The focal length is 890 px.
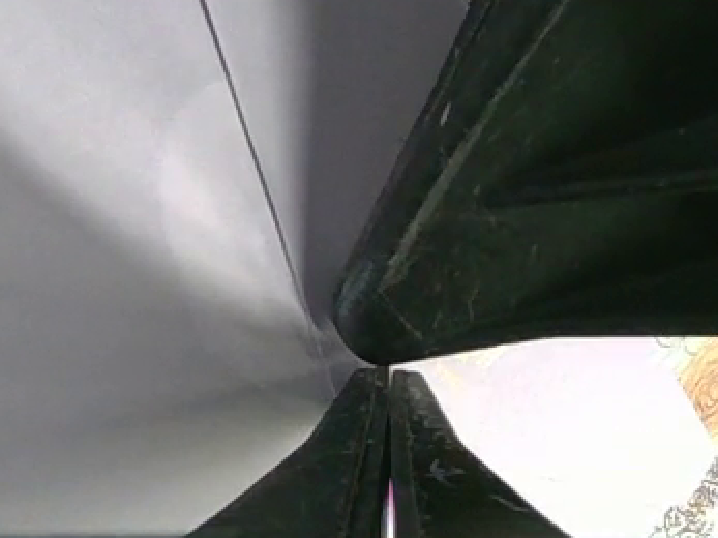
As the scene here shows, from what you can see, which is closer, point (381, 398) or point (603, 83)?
point (603, 83)

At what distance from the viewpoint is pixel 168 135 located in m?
0.118

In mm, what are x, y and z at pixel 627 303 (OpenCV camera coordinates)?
(37, 5, 119)

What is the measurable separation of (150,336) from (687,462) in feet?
0.530

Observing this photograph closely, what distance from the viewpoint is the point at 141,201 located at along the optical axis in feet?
0.390

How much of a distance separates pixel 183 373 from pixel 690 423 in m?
0.146

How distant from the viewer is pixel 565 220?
0.116m

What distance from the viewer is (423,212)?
0.117 meters

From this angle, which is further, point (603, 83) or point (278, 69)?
point (278, 69)

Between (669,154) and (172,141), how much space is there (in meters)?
0.063

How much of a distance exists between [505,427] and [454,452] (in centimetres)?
7.9

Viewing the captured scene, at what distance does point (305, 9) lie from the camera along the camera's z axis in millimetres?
123

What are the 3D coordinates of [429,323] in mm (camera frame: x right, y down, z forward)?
(10, 8, 129)

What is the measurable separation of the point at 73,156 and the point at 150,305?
24mm

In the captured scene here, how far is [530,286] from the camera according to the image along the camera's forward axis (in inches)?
4.86

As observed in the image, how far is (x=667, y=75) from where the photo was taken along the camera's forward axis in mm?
100

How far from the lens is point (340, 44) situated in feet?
0.419

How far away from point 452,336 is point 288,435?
0.035 meters

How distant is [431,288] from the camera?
0.410ft

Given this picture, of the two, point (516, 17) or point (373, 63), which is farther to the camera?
point (373, 63)

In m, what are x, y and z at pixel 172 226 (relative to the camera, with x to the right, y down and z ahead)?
(-0.025, -0.006, 0.123)
